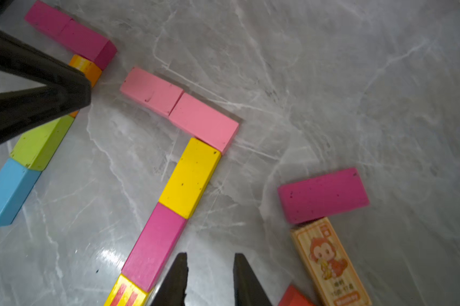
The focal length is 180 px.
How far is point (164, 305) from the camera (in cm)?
6.3
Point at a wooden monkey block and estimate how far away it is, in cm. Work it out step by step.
Location: (345, 299)
Edges: (312, 277), (349, 259)
Size in pixels = sqrt((349 - 312)^2 + (277 - 259)^2) = 41 px
Real size: about 3.0 cm
Depth = focal length * real size / size in pixels = 180 * 3.0 / 41 = 13.2 cm
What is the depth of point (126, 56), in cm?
20.6
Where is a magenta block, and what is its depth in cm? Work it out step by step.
Location: (333, 193)
Edges: (282, 206), (363, 186)
Size in pixels = sqrt((363 - 282)^2 + (206 - 186)^2) = 83 px
Real size: about 6.3 cm
Depth = focal length * real size / size in pixels = 180 * 6.3 / 83 = 13.7 cm
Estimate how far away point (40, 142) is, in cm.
17.9
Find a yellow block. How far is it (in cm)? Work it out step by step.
Location: (184, 189)
Edges: (173, 210), (207, 144)
Size in pixels = sqrt((207 - 173)^2 + (210 - 144)^2) = 74 px
Real size: about 6.0 cm
Depth = focal length * real size / size in pixels = 180 * 6.0 / 74 = 14.6 cm
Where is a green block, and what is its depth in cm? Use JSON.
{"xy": [35, 148], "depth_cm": 17.9}
